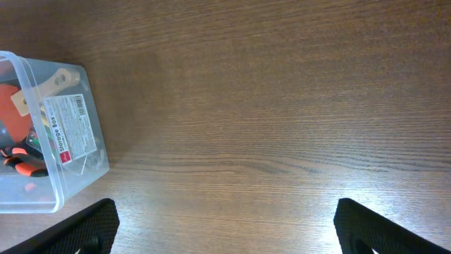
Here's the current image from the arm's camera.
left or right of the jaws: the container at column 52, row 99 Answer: Relative to the gripper, the container at column 52, row 99 is on the left.
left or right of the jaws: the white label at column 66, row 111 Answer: Relative to the gripper, the white label at column 66, row 111 is on the left.
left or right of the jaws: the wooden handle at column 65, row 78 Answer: Relative to the gripper, the wooden handle at column 65, row 78 is on the left.
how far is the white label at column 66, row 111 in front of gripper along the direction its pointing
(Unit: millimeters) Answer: Depth-wise, along the approach, the white label at column 66, row 111 lies in front of the fingers by 190 millimeters.
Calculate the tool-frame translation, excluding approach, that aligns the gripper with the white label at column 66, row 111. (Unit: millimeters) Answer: The in-plane displacement from the gripper axis to the white label at column 66, row 111 amounts to 196 millimeters to the left and 30 millimeters down.
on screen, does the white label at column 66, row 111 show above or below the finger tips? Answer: The white label at column 66, row 111 appears above the finger tips in the photo.
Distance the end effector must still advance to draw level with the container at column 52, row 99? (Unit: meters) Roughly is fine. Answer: The fingertips would draw level with the container at column 52, row 99 after a forward move of 0.18 meters.
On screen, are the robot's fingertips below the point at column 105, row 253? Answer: No.
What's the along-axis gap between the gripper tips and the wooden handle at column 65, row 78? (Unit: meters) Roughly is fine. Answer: Counting only the direction the gripper points, the wooden handle at column 65, row 78 is ahead of the jaw tips by 0.22 meters.
